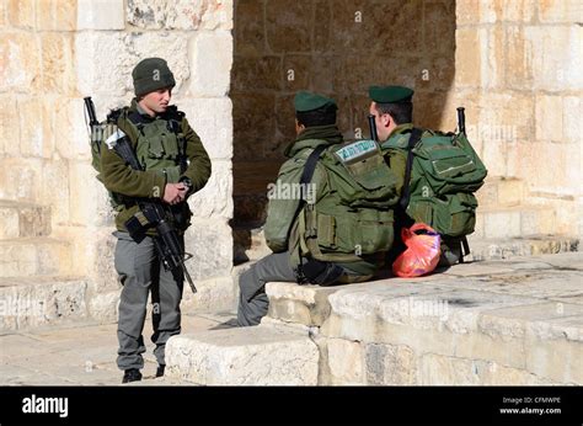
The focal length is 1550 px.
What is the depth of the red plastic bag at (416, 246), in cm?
762.1
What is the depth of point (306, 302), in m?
7.379
